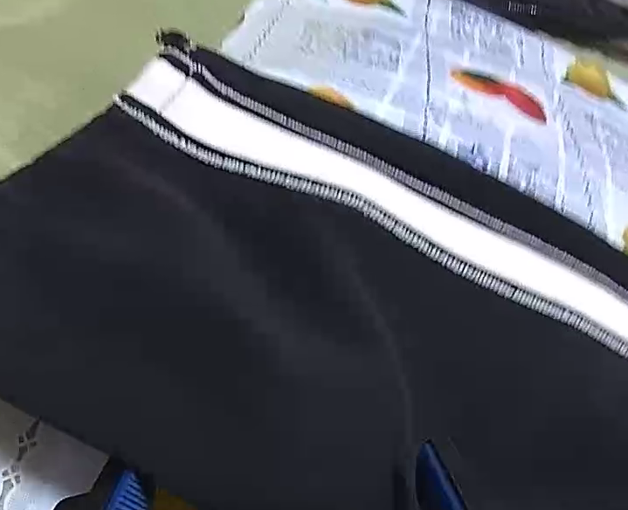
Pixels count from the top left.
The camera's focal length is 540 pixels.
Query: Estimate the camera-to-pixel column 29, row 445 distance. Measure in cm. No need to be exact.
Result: approx. 14 centimeters
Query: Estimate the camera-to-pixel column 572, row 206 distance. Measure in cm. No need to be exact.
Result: approx. 32 centimeters
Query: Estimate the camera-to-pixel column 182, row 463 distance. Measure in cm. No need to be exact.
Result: approx. 12 centimeters
